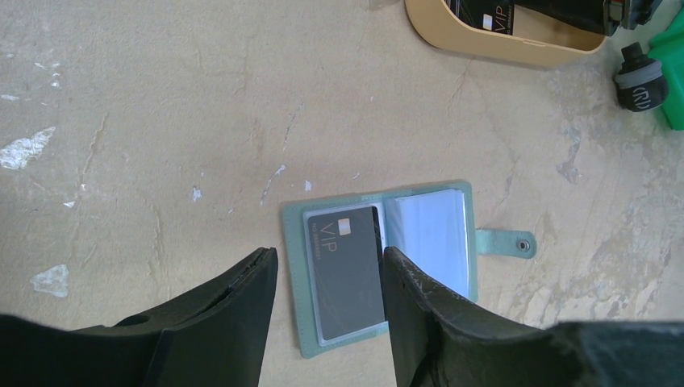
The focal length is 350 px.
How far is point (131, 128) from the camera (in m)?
0.197
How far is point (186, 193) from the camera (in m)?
0.209
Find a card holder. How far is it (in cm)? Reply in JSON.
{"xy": [421, 217], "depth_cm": 25.6}
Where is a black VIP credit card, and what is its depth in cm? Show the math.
Pixel: (345, 242)
Opposite edges: (341, 211), (354, 331)
Size in pixels = sqrt((354 - 341)**2 + (331 - 211)**2) = 121 px
Physical size ~ 8.6 cm
Distance from the camera = focal length * physical size / size in pixels = 350 * 8.6 / 121 = 24.9 cm
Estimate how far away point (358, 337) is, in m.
0.247
